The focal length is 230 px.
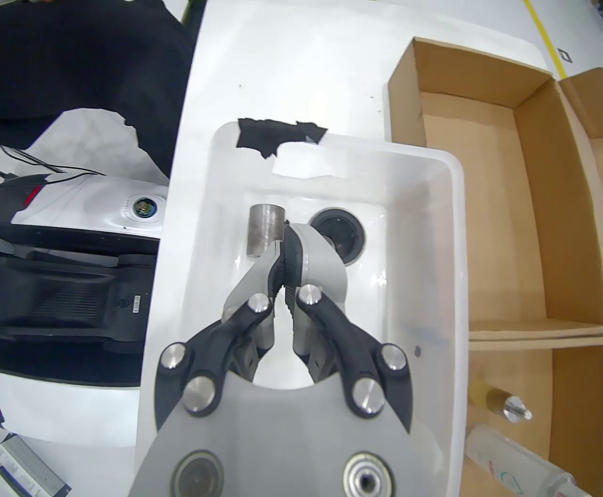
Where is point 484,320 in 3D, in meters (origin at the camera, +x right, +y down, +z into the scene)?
(0.219, 0.094, 0.245)

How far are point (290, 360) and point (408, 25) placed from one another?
51.2 cm

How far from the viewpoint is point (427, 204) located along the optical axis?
0.651 feet

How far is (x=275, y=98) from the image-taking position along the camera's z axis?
0.949 ft

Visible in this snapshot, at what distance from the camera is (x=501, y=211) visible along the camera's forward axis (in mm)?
274

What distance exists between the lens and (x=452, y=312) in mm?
161

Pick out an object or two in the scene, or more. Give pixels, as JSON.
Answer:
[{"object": "short metal cylinder", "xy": [266, 228]}]

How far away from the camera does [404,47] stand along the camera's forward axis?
0.322 meters

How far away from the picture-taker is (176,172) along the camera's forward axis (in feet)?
0.853

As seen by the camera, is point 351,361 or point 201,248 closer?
point 351,361

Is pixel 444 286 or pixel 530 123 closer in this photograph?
pixel 444 286

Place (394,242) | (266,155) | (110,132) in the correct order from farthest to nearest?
(110,132), (394,242), (266,155)

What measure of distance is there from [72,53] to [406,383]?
472 millimetres

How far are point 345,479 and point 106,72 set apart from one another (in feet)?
1.514

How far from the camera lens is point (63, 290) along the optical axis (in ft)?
1.558

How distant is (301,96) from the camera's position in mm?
292

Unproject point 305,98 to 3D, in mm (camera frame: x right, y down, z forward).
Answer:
(15, -185, 292)

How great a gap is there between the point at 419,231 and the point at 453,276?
57 mm
